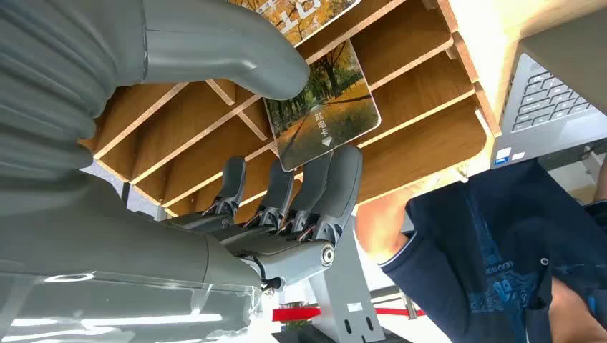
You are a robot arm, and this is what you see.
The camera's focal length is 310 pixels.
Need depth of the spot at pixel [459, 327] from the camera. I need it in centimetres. Roughly 50.3 cm.
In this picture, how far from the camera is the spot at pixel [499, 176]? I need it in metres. It's about 0.606 m away.
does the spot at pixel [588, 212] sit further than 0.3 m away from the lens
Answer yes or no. yes
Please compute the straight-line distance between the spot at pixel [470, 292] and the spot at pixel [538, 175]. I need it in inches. Around 11.3 in.
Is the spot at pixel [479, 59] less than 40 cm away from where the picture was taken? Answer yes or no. yes
